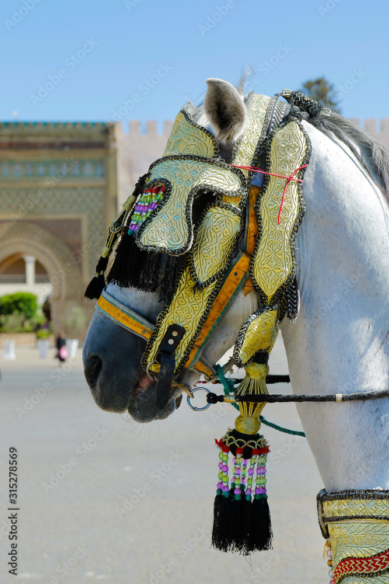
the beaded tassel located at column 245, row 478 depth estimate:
5ft
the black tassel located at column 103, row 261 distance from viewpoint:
5ft
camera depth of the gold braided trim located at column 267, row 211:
5ft
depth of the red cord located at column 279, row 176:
5ft
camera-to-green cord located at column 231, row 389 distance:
5ft
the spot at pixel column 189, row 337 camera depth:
5ft
